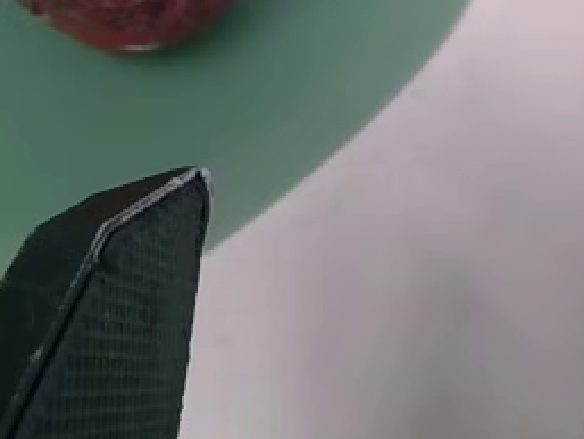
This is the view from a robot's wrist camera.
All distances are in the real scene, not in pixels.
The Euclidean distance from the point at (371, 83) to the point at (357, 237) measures 0.040 m.
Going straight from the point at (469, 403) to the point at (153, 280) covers 0.094 m.
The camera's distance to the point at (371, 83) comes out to 0.205 m.
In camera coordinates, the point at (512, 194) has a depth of 0.186 m.
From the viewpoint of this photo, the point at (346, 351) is 0.173 m away.
